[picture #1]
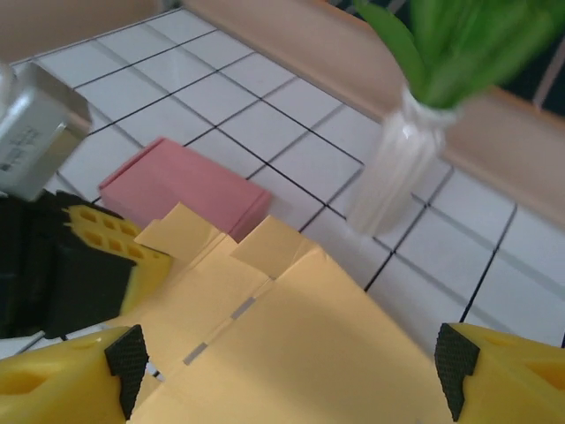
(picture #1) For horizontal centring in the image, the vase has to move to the left.
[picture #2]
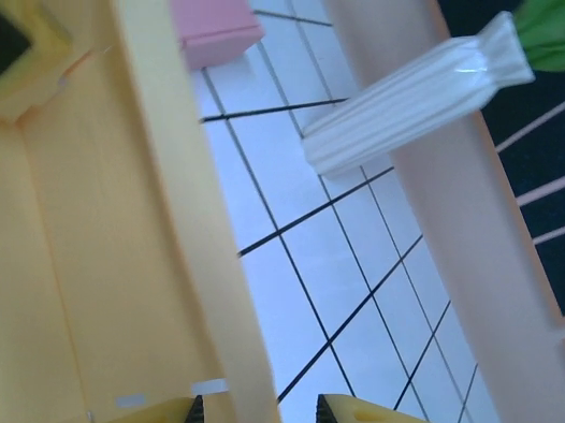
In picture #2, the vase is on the right.
